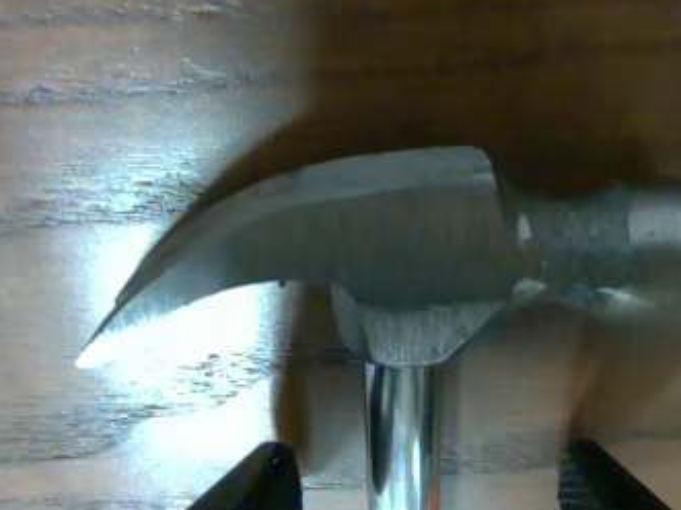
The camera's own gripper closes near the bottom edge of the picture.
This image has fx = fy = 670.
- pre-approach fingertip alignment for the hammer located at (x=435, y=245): right: 0.2 centimetres, up: 4.4 centimetres
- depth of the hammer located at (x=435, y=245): 6.6 centimetres
